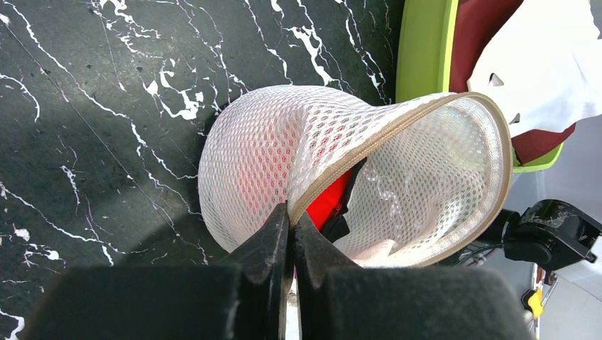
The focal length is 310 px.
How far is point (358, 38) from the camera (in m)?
0.317
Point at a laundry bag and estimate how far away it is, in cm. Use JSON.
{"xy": [423, 146], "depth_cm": 19.3}
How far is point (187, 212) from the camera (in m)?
0.247
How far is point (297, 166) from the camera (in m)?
0.130
